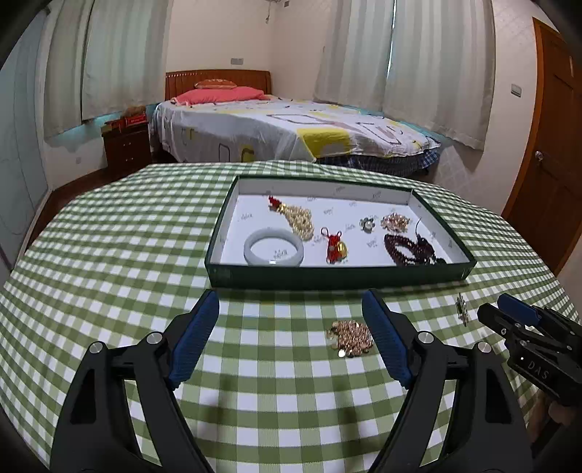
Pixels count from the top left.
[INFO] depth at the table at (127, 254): 226 mm
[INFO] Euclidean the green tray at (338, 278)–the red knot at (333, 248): 53 mm
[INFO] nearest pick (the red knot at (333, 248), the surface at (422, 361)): the surface at (422, 361)
